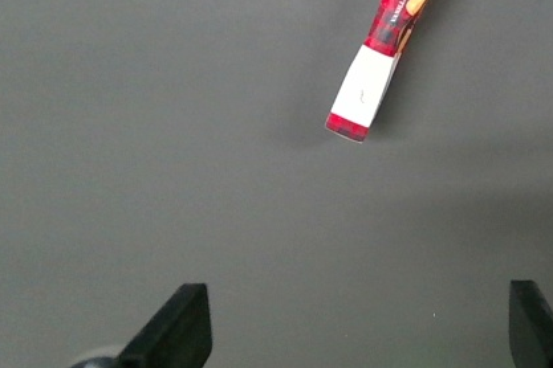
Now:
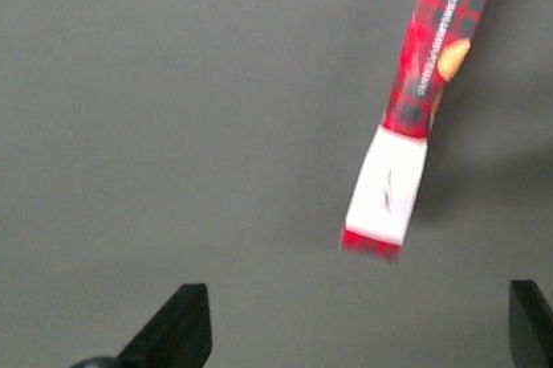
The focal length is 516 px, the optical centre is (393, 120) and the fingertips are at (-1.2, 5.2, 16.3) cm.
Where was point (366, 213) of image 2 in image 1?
[346, 105]
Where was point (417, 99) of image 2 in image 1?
[390, 25]
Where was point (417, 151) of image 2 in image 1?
[387, 61]
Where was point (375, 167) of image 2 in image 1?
[356, 72]
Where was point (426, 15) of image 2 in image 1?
out of view
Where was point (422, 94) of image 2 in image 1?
[394, 22]
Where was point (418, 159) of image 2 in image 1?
[387, 68]
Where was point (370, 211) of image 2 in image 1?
[349, 103]
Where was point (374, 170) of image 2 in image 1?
[355, 74]
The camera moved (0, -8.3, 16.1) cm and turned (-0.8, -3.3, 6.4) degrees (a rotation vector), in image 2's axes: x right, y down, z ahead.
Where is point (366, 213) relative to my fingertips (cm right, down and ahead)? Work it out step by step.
In image 1: (346, 105)
Lens distortion: small
Corrected for the turn = (346, 105) rotated by (0.8, 3.3, -6.4) degrees = (374, 102)
Shift in y = 102 − 213 = -111 px
Pixels from centre = 102 − 120 = -18 px
Depth = (focal length × move down − pixels from centre × move ahead) ÷ shift = (516 × (-8.3) − (-18) × 16.1) ÷ (-111) = (-4282.8 − (-289.8)) ÷ (-111) = -3993 ÷ (-111) = 36.0 cm
Right of the camera = (x − centre x) × depth ÷ focal length = (366 − 393) × 36.0 ÷ 516 = -1.9 cm
Down from the camera = (y − centre y) × depth ÷ focal length = (213 − 120) × 36.0 ÷ 516 = 6.5 cm
Offset = (right, down, depth) − fingertips = (-1.9, 6.5, 36.0) − (-1.2, 5.2, 16.3) = (-0.7, 1.3, 19.7) cm
Would the fingertips close on that exact spot? no
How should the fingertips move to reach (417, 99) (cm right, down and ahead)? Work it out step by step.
In image 1: (390, 25)
Lens distortion: small
Corrected for the turn = (390, 25) rotated by (0.8, 3.3, -6.4) degrees = (409, 17)
Shift in y = 17 − 99 = -82 px
Pixels from centre = 17 − 120 = -103 px
Depth = (focal length × move down − pixels from centre × move ahead) ÷ shift = (516 × (-8.3) − (-103) × 16.1) ÷ (-82) = (-4282.8 − (-1658.3)) ÷ (-82) = -2624.5 ÷ (-82) = 32.0 cm
Right of the camera = (x − centre x) × depth ÷ focal length = (417 − 393) × 32.0 ÷ 516 = 1.5 cm
Down from the camera = (y − centre y) × depth ÷ focal length = (99 − 120) × 32.0 ÷ 516 = -1.3 cm
Offset = (right, down, depth) − fingertips = (1.5, -1.3, 32.0) − (-1.2, 5.2, 16.3) = (2.7, -6.5, 15.7) cm
Would the fingertips close on that exact spot? no
